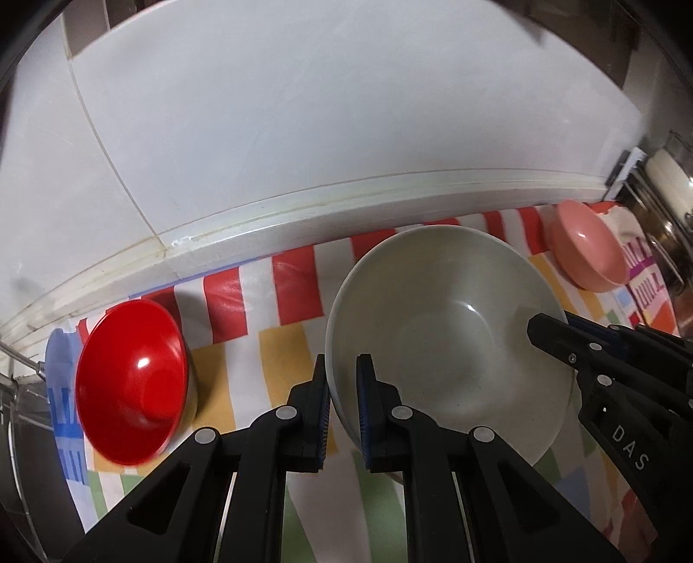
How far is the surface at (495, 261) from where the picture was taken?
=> About 132 millimeters.
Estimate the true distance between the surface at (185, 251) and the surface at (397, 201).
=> 195 millimeters or so.
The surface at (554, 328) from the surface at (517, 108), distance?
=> Approximately 215 millimeters.
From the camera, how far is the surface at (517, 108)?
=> 167 millimeters, roughly.
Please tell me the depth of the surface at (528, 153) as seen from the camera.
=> Approximately 219 millimeters.
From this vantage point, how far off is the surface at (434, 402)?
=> It's 135 millimeters away.
